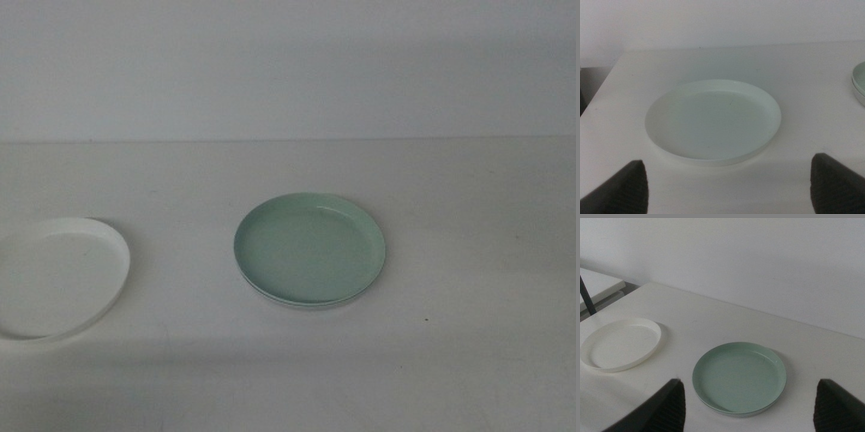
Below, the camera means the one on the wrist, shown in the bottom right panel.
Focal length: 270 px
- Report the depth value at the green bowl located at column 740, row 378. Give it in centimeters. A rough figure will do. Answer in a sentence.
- It's 53 cm away.
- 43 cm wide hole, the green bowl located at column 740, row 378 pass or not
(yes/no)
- Yes.
